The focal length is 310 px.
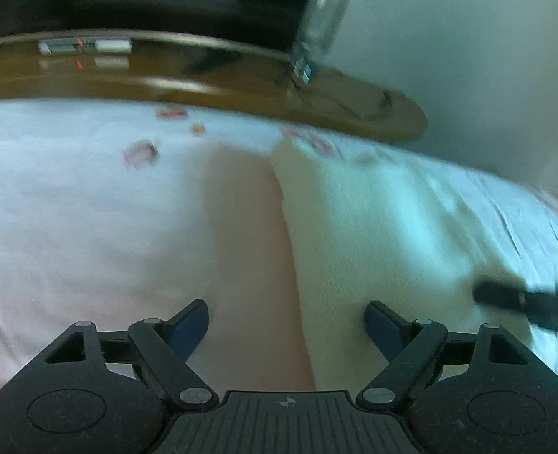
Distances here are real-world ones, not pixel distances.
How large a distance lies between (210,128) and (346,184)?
0.151 metres

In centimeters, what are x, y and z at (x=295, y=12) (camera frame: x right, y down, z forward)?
(3.4, -47.6, 57.8)

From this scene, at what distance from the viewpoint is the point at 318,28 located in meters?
0.722

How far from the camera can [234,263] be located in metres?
0.171

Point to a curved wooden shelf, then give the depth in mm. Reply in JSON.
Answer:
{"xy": [212, 80], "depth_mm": 592}

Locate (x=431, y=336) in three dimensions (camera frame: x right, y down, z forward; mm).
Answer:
(49, 35, 88)

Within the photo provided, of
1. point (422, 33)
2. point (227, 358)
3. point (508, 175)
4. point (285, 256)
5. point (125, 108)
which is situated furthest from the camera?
point (508, 175)

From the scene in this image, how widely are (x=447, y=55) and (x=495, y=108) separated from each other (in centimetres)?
35.5

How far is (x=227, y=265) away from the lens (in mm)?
169

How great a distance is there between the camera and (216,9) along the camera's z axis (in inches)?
21.89

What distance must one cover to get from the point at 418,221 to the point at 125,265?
173 millimetres

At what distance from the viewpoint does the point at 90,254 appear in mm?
141

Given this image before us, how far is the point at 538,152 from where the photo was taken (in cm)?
115.7

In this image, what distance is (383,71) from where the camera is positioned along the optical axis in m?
0.925

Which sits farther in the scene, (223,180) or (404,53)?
(404,53)

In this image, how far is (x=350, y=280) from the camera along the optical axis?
5.63 inches

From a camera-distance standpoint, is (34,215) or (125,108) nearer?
(34,215)

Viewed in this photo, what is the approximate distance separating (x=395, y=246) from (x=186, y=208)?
0.124 meters
